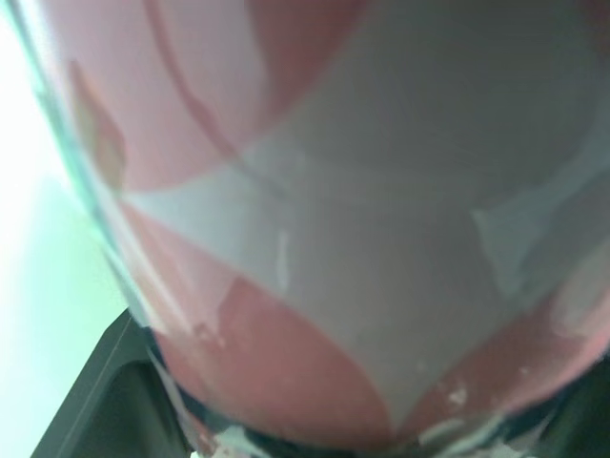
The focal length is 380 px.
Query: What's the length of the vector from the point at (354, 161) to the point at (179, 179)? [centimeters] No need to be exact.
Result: 3 cm
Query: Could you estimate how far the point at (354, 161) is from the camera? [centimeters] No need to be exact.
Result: 5 cm
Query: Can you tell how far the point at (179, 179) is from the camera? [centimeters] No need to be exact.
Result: 6 cm
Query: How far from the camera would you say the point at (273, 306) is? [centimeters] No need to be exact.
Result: 6 cm
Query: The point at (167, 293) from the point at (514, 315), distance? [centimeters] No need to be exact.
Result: 6 cm
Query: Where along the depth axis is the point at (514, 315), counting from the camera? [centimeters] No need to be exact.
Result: 6 cm
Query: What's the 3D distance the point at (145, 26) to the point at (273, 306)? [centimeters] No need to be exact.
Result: 5 cm
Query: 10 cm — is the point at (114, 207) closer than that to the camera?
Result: yes
